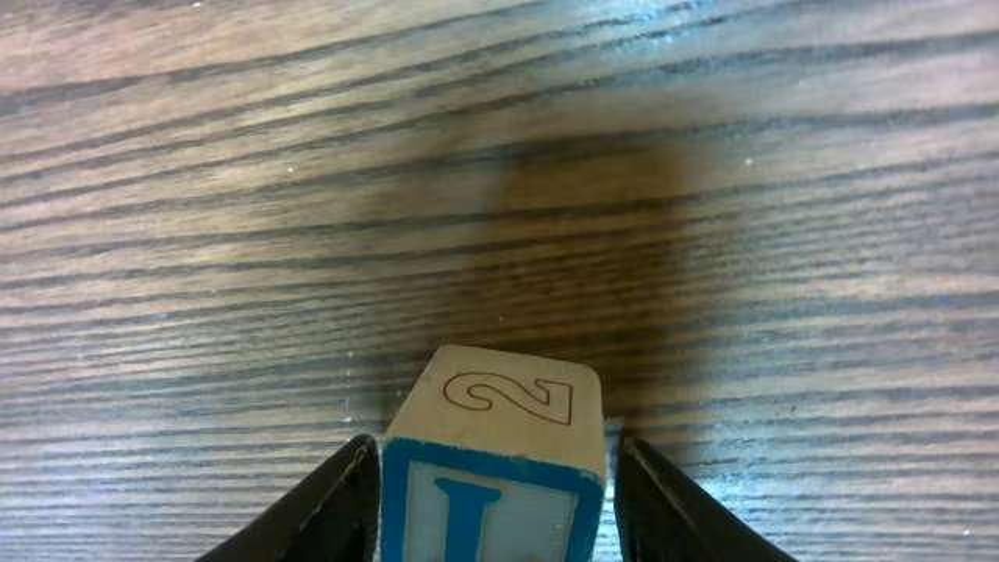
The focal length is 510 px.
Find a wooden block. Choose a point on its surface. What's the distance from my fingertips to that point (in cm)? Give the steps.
Where the fingertips would meet: at (494, 464), depth ≈ 9.5 cm
Wooden block: at (497, 409), depth ≈ 7.7 cm
Forward = object depth − fingertip depth = 7.7 − 9.5 = -1.8 cm
Right of the fingertips ≈ 0.1 cm
Down from the fingertips ≈ -1.5 cm
Distance = √(forward² + right² + down²) = √((-1.8)² + 0.1² + (-1.5)²) = 2.3 cm
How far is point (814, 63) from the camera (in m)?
0.074
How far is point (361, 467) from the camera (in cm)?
8.2
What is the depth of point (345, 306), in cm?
9.7
